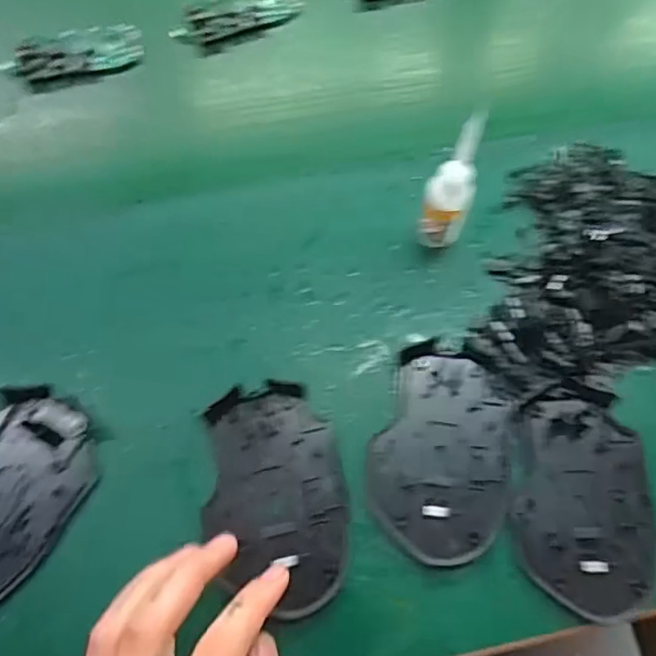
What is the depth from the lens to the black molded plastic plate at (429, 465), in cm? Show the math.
Edges: (434, 337), (430, 566)
Physical size across the view ≈ 12.5 cm
Size in pixels = √((434 − 430)² + (566 − 337)²) = 229 px
Focal length ≈ 580 px
Distance from the camera = focal length × physical size ÷ size in pixels = 580 × 12.5 ÷ 229 = 31.7 cm
